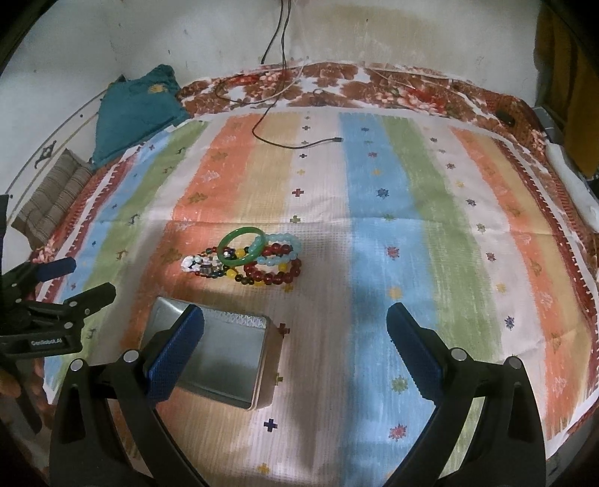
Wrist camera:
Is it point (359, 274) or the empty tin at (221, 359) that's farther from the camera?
point (359, 274)

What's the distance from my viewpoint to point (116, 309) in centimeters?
approx. 27.5cm

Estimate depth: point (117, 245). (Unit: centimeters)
approx. 35.7cm

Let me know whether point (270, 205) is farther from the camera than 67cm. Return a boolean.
false

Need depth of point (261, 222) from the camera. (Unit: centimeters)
approx. 35.5cm

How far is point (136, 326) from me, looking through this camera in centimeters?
approx. 25.9cm

